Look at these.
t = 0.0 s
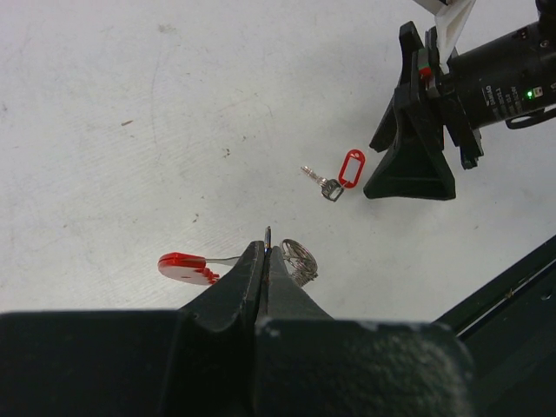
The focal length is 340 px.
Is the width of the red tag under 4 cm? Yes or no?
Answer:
Yes.
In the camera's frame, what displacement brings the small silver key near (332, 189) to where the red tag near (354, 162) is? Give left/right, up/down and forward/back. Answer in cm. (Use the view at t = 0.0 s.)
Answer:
2.6 cm to the right, 3.1 cm up, 1.1 cm forward.
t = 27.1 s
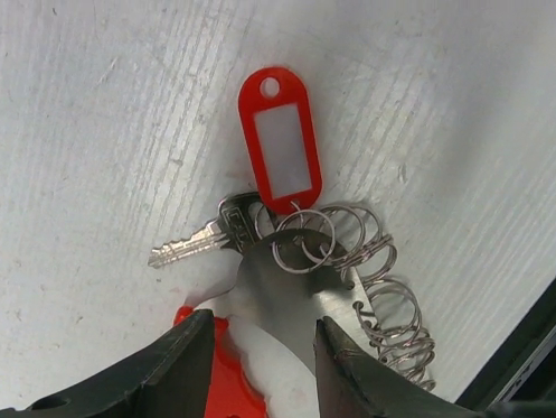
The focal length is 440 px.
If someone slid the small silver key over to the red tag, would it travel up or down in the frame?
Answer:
Up.
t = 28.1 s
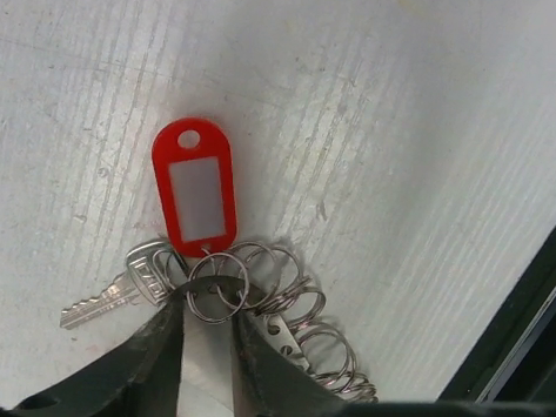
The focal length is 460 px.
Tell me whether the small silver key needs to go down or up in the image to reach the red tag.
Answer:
Up.
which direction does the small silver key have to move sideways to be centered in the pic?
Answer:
Right.
